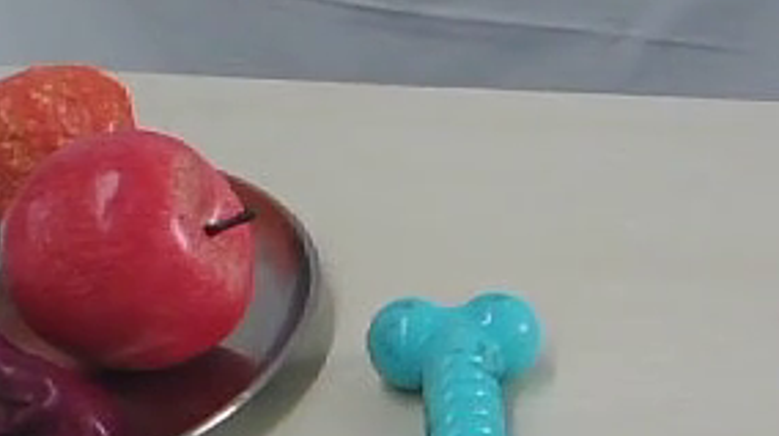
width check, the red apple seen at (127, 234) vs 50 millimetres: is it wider Yep
